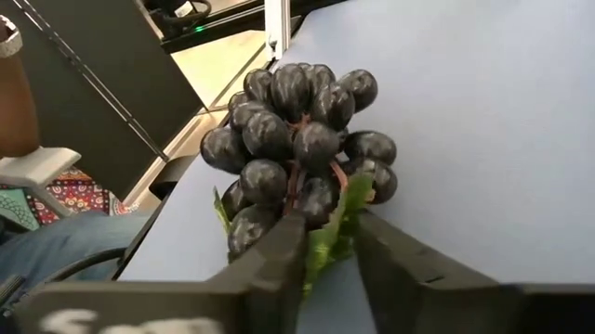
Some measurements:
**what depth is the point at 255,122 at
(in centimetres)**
10.8 cm

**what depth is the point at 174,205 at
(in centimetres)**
18.1 cm

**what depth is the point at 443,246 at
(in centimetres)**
10.4 cm

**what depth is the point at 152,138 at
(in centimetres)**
200.8 cm

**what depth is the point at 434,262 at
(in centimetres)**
6.5 cm

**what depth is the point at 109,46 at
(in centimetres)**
175.1 cm

